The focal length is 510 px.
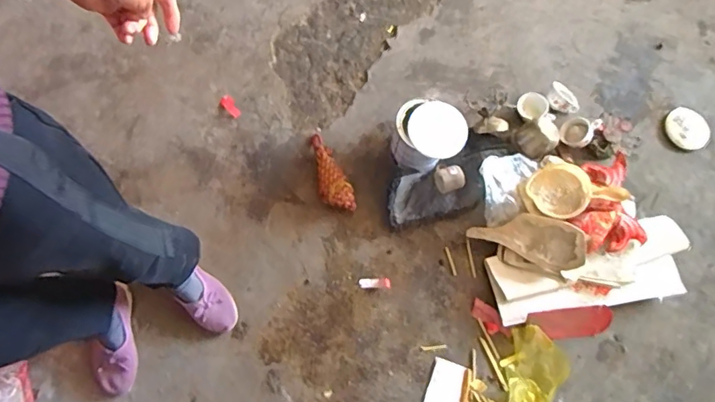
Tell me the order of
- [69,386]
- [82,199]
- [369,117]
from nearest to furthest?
[82,199] < [69,386] < [369,117]

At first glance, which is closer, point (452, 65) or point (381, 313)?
point (381, 313)

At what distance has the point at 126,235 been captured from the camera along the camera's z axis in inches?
18.64

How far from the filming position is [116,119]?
1254 mm

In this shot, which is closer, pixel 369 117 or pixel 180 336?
pixel 180 336

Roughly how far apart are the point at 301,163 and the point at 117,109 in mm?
479

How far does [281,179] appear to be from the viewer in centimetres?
123.2

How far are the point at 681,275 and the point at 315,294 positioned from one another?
857mm

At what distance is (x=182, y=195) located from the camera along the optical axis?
1.20m

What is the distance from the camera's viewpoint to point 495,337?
1.16 meters

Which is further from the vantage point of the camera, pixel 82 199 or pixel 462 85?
pixel 462 85

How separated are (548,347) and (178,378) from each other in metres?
0.81

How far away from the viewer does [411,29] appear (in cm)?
137.6

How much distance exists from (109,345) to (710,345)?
4.293 feet

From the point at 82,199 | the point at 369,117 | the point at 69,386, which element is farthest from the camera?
the point at 369,117

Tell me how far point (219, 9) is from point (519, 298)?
3.447 ft

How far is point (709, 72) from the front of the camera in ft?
4.56

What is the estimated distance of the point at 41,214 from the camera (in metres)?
0.45

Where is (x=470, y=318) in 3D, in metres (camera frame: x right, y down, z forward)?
(0.256, 0.266, 1.165)

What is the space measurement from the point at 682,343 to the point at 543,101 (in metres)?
0.64

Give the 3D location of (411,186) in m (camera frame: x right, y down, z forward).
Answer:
(0.131, -0.035, 1.232)

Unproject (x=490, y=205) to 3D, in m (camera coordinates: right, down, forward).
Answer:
(0.297, 0.010, 1.148)

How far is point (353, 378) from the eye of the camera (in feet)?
3.63
